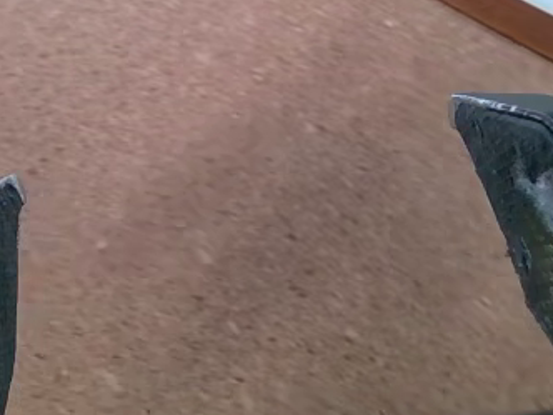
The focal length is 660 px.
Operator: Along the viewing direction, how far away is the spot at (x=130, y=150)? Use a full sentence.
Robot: The camera is separated from the spot at (x=130, y=150) by 24.3 centimetres.
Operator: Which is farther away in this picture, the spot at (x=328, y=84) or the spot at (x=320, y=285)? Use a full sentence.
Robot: Given the spot at (x=328, y=84) and the spot at (x=320, y=285), the farther one from the lens is the spot at (x=328, y=84).
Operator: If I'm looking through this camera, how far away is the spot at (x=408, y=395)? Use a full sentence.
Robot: From the lens, the spot at (x=408, y=395) is about 20.4 centimetres away.
